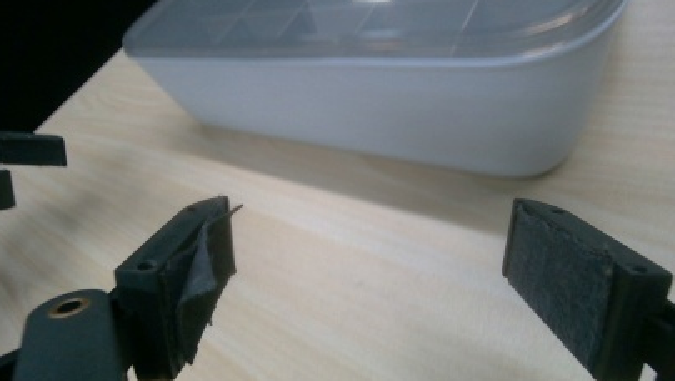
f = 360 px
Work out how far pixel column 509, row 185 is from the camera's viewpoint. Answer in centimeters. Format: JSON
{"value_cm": 19.0}
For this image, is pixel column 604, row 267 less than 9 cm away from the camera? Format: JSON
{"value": true}
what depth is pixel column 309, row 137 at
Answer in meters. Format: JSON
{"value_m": 0.248}
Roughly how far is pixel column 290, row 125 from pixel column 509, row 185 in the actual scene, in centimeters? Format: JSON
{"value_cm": 14.0}
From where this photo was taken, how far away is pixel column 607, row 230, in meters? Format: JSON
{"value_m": 0.162}
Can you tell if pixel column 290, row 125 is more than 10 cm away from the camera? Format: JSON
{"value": true}
